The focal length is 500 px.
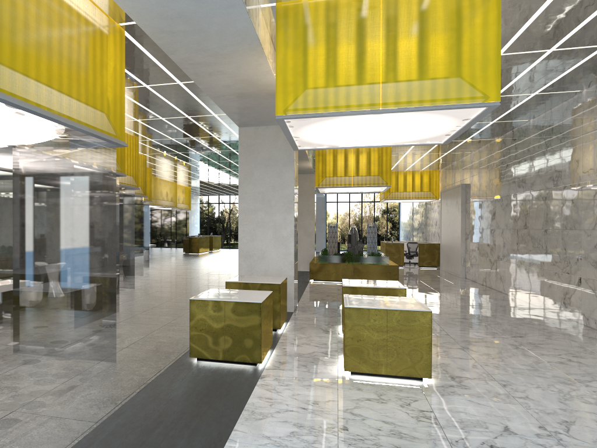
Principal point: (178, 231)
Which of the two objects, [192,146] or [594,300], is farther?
[192,146]

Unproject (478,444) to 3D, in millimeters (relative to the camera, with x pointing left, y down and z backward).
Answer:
(-3380, 2390, -5596)

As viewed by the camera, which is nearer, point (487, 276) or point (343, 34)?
point (343, 34)

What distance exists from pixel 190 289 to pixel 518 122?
12540 mm

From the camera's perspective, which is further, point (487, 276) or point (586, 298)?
point (487, 276)

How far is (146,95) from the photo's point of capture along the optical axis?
1316 cm

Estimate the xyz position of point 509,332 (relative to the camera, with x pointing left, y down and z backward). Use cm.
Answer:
(-771, 235, -1155)

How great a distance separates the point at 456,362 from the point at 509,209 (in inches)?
464

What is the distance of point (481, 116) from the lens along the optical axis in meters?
7.60

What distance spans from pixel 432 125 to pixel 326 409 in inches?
199

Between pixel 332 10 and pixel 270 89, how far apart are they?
3.13 meters

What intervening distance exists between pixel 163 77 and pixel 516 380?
9.01m

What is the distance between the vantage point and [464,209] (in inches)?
947

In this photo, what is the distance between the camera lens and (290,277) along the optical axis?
14.3 metres

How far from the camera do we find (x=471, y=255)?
2292cm

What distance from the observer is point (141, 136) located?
753 inches

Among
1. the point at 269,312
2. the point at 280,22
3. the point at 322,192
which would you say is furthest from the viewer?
the point at 322,192

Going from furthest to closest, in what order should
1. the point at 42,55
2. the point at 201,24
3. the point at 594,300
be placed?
the point at 594,300 → the point at 201,24 → the point at 42,55

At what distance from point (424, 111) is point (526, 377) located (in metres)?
4.69

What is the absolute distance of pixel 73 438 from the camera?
5.69 m

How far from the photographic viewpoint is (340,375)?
8178 millimetres

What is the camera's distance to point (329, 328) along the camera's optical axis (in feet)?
39.1

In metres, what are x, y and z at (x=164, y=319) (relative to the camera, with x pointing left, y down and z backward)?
(0.34, 2.30, -12.96)
